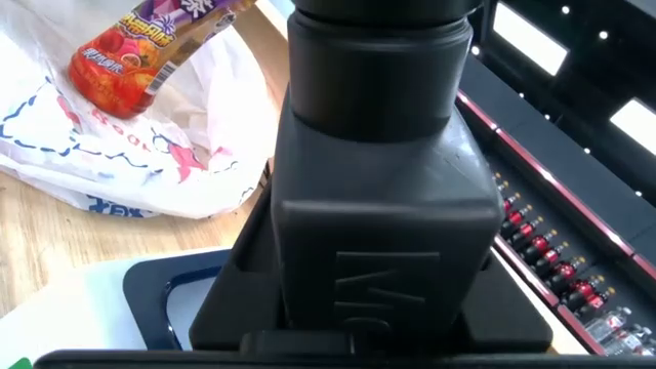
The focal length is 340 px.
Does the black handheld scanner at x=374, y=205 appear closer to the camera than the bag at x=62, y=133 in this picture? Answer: yes
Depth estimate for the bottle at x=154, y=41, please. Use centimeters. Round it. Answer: 26 centimeters
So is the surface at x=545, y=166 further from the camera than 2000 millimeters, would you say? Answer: yes
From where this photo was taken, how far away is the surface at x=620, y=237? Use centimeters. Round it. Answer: 196 centimeters
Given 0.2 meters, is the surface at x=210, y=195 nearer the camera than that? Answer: no
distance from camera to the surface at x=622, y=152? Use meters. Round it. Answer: 2.30 meters
